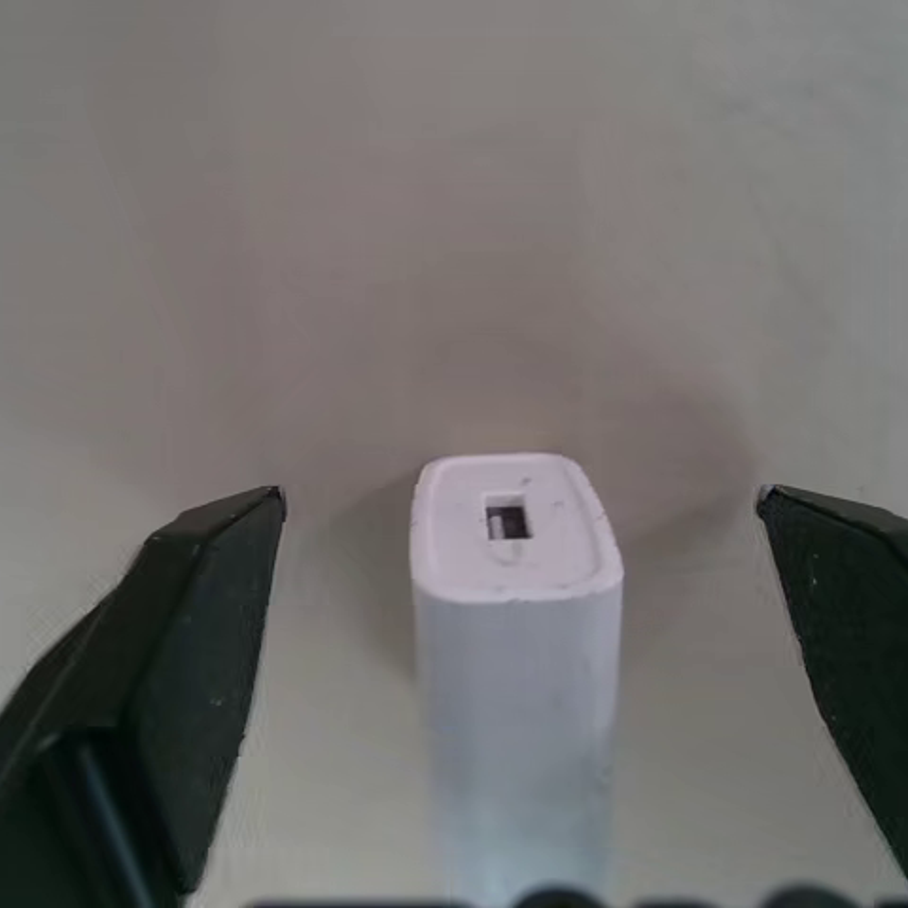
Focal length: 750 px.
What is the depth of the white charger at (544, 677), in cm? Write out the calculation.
True size ≈ 2.3 cm
Opposite edges: (420, 686), (618, 672)
Size in pixels = √((618 - 420)² + (686 - 672)²) = 198 px
Distance = focal length × true size / size in pixels = 750 × 2.3 / 198 = 8.7 cm
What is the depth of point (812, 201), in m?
0.09
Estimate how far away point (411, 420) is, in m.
0.10
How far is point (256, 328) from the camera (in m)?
0.10
